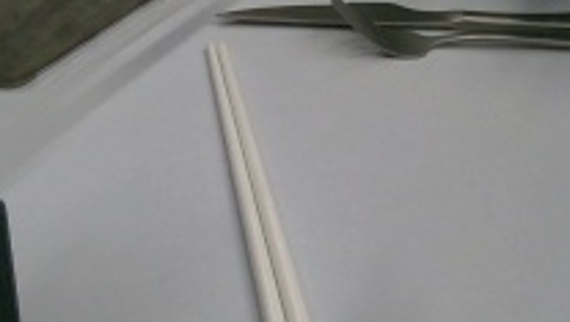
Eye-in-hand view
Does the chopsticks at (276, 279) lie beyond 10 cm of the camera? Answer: Yes
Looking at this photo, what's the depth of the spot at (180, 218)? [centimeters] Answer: 20.3 cm, roughly.
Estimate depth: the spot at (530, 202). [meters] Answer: Roughly 0.234 m from the viewpoint.
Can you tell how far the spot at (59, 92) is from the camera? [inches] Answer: It's about 9.4 in away.
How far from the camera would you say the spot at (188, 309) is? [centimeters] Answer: It's about 17.8 cm away.
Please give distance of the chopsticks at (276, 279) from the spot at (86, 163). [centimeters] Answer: Estimated: 8.2 cm.
